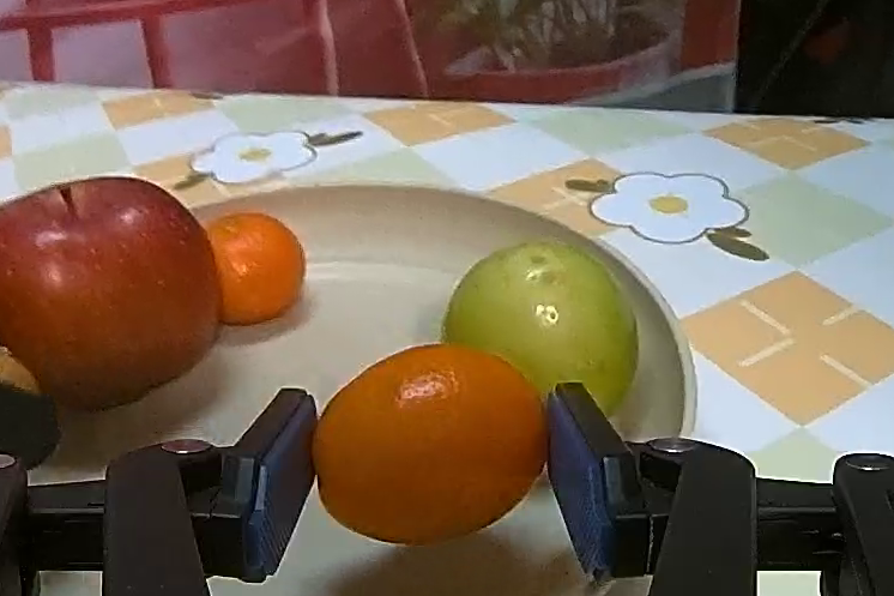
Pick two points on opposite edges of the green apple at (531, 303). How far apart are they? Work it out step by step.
Actual size ≈ 4.3 cm
Endpoints: (469, 270), (636, 359)
Size in pixels = √((636 - 469)² + (359 - 270)²) = 189 px
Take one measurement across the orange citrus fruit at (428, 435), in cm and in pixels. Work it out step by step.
Actual size ≈ 3.1 cm
Endpoints: (414, 348), (445, 538)
Size in pixels = √((445 - 414)² + (538 - 348)²) = 193 px
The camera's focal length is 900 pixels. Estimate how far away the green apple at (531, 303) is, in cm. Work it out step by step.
Depth = focal length · actual size / size in pixels = 900 · 4.3 / 189 = 20.5 cm
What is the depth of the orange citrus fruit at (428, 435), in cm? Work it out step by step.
Depth = focal length · actual size / size in pixels = 900 · 3.1 / 193 = 14.5 cm
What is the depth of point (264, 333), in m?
0.257
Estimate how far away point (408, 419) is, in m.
0.133
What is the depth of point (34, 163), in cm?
40.9
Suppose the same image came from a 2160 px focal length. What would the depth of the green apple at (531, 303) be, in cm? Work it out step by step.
Depth = focal length · actual size / size in pixels = 2160 · 4.3 / 189 = 49.1 cm
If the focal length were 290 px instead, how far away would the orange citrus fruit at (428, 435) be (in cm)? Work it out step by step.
Depth = focal length · actual size / size in pixels = 290 · 3.1 / 193 = 4.7 cm
